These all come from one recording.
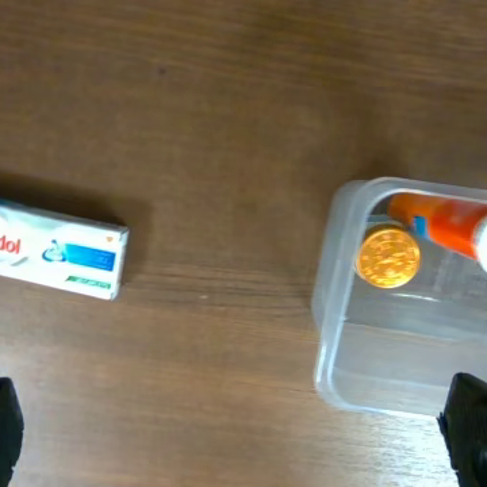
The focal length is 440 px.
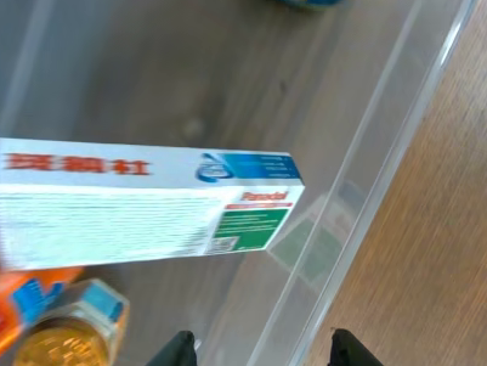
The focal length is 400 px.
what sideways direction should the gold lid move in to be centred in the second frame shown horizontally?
right
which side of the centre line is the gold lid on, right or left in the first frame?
right
